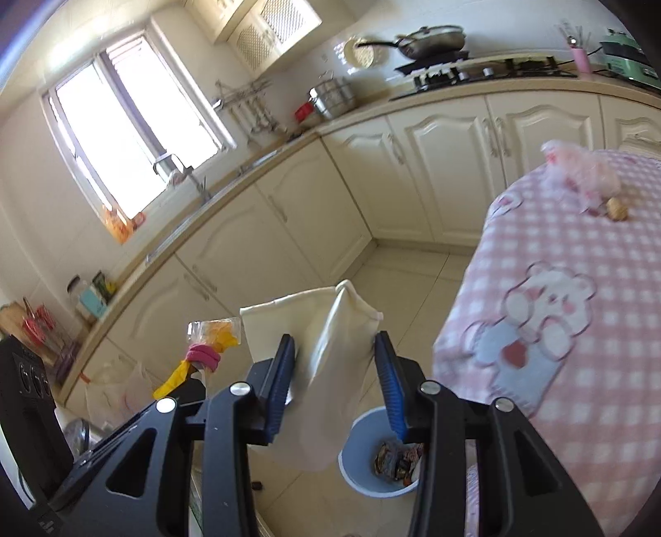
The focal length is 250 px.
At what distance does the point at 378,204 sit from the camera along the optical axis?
1.277 meters

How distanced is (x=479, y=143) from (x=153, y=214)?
5.291 ft

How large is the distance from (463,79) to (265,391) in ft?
3.384

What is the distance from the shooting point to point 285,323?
0.117 m

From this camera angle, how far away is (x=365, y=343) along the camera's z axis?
0.376ft

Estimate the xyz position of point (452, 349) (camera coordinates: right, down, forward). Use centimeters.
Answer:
(9.8, 6.0, 18.6)

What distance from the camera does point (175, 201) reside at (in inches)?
48.34

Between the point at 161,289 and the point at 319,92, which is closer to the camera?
the point at 161,289

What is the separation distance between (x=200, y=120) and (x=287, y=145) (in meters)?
0.834

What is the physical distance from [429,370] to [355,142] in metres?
1.011

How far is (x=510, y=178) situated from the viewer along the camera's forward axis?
0.703 meters

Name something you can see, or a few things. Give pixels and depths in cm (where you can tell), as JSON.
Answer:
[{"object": "crumpled white paper cup", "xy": [326, 364], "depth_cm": 10.0}, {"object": "pink checked cloth", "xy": [578, 331]}, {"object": "light blue trash bin", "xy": [372, 475], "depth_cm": 58.6}, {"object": "pink plastic bag", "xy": [583, 169]}, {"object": "small brown scrap", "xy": [618, 209]}]

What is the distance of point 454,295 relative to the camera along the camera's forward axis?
1033 mm

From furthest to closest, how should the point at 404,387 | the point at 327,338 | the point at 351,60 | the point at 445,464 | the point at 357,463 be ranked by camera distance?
the point at 351,60, the point at 357,463, the point at 327,338, the point at 404,387, the point at 445,464

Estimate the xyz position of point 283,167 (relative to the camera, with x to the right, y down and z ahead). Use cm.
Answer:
(-22.0, -48.2, 104.0)

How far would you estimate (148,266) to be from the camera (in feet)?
2.430

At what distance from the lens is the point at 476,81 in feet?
1.793
